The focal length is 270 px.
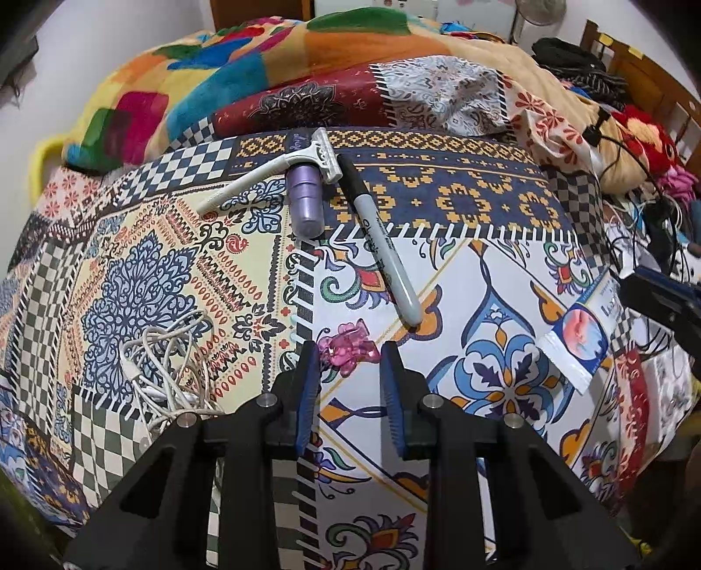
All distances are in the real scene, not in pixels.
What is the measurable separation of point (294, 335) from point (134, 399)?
0.112 metres

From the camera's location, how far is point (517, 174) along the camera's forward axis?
18.9 cm

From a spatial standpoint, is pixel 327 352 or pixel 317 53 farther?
pixel 317 53

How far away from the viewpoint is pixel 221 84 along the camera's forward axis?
0.809 feet

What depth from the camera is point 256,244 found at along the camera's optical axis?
0.156 m

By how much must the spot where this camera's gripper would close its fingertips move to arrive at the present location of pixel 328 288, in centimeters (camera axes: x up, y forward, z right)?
(3.2, 1.2, -1.2)

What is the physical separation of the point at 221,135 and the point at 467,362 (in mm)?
351

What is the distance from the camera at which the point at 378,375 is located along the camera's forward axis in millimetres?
122

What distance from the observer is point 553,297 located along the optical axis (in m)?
0.137

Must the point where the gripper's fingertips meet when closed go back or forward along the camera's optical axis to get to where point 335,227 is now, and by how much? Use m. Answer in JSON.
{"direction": "forward", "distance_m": 0.030}

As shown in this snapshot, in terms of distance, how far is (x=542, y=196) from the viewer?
178 millimetres

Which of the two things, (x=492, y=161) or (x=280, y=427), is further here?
(x=492, y=161)

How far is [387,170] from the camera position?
0.184 metres

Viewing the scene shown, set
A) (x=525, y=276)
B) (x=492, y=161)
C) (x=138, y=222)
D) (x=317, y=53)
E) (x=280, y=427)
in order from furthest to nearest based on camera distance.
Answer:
(x=317, y=53)
(x=492, y=161)
(x=138, y=222)
(x=525, y=276)
(x=280, y=427)

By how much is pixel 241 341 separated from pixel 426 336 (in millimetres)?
95

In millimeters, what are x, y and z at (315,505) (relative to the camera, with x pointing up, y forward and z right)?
(-103, 92, -17)

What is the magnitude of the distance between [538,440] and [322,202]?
168 millimetres

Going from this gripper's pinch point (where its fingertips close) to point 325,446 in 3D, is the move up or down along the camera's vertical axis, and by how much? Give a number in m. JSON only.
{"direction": "down", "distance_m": 0.040}

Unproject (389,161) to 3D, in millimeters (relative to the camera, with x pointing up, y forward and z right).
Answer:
(92, 189, 29)

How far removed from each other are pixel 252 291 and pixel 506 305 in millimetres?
144

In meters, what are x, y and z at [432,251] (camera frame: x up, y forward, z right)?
(0.018, 0.153, 0.048)

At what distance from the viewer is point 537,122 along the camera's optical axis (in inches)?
8.43

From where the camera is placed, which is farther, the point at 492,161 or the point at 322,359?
the point at 492,161

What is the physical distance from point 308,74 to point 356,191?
0.717ft

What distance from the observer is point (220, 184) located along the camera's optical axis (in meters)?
0.182

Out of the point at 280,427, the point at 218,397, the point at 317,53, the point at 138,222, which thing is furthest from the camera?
the point at 317,53

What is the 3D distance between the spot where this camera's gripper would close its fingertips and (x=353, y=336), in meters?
0.009
